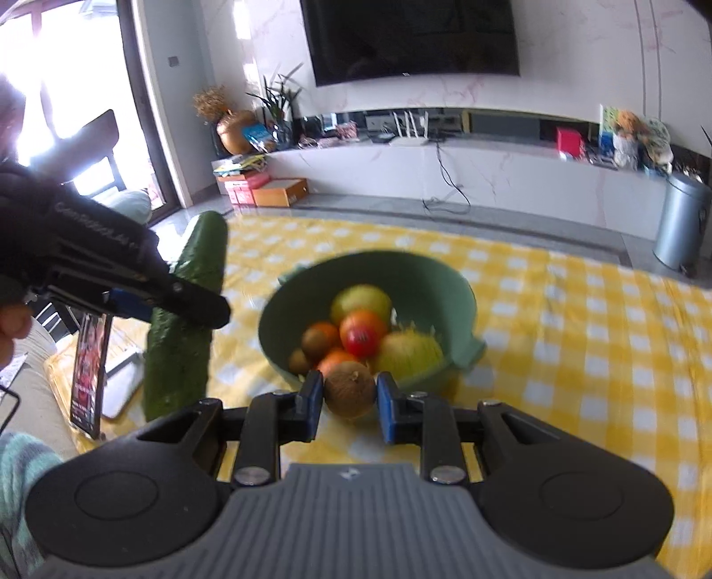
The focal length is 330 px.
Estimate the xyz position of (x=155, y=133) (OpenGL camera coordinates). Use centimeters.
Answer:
(-159.8, 136.9, -214.7)

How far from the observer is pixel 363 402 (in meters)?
0.133

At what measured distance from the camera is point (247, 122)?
2097mm

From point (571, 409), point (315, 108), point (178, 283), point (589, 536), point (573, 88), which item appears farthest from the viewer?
point (315, 108)

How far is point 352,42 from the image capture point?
4.812 feet

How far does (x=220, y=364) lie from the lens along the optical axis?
0.373 m

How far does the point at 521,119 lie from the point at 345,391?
1.873m

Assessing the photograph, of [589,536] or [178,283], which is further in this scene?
[178,283]

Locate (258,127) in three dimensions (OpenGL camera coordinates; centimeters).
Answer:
(-66.1, 124.2, -211.2)

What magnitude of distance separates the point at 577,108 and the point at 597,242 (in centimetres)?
71.1

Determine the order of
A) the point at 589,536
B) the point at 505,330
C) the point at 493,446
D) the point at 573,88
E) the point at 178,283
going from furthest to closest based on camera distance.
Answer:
the point at 573,88 > the point at 505,330 > the point at 178,283 > the point at 493,446 > the point at 589,536

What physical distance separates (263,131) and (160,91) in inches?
39.44

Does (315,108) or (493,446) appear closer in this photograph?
(493,446)

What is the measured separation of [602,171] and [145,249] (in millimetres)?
1699

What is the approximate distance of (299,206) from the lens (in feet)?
6.398

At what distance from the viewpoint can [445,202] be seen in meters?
1.660

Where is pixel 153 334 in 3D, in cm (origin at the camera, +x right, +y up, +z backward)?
(-11.2, -1.9, -16.6)

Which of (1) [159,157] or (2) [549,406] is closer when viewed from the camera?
(2) [549,406]

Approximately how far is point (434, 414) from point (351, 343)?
191 millimetres

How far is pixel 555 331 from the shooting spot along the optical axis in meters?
0.329

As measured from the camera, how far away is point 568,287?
0.383m

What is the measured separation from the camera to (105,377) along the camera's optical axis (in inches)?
12.83

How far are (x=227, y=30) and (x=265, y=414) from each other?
2871 millimetres
